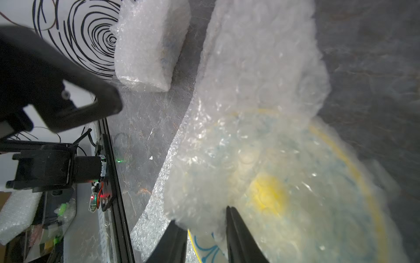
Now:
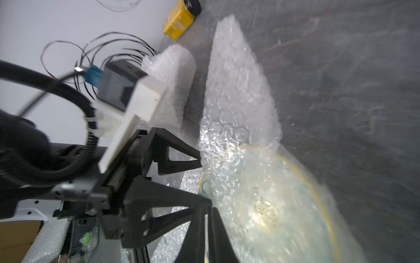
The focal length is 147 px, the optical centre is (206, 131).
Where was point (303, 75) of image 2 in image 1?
[332, 27]
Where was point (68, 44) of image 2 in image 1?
out of view
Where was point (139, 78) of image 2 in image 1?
moved
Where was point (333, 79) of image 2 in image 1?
[375, 31]
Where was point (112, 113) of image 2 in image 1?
moved
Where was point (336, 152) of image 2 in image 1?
[365, 125]
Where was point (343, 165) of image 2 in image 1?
[372, 142]
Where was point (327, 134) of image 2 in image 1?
[355, 103]
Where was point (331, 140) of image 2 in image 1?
[360, 110]
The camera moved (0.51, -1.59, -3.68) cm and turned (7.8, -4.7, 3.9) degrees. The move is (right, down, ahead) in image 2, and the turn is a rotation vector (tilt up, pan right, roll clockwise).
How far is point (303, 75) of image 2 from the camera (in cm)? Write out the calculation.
Match in image 1: (332, 27)
Lens distortion: small, but non-square pixels can throw off triangulation
Estimated depth ≈ 16.6 cm
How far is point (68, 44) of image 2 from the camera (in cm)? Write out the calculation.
Match in image 1: out of view, so can't triangulate
Estimated depth ≈ 44.3 cm
